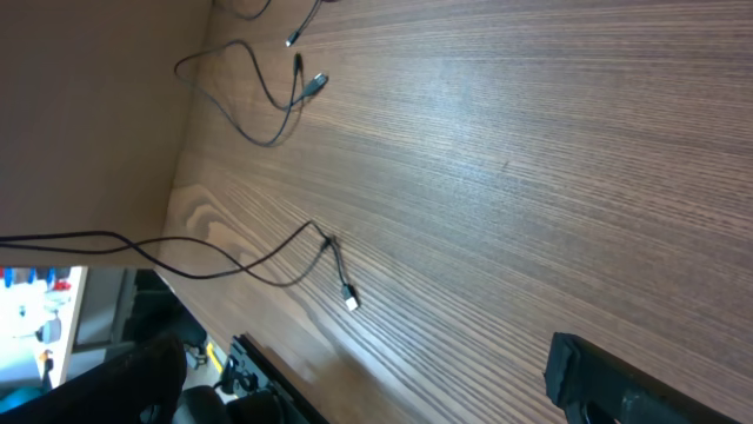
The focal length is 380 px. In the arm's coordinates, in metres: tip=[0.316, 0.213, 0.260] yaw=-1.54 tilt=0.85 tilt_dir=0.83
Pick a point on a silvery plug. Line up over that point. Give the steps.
Silvery plug: at (351, 302)
Going straight down, the gripper lands at: (586, 288)
Gap right in the image ≈ -0.259 m
Gap up in the image ≈ -0.030 m
Image right, in the arm's axes = (cos(yaw), sin(yaw)) = (cos(-1.54), sin(-1.54)) = (0.031, -1.000)
Image up, in the arm's axes = (-sin(yaw), cos(yaw)) = (1.000, 0.031)
Move = gap right × image right + gap up × image up = -0.259 × (0.031, -1.000) + (-0.030) × (1.000, 0.031) = (-0.038, 0.258) m
Target = tip + move = (0.316, 0.213) + (-0.038, 0.258) = (0.278, 0.471) m
Distance to move = √((-0.038)² + 0.258²) = 0.261 m
Lined up to begin with (within 0.02 m)? 0.261 ≥ 0.02, so no
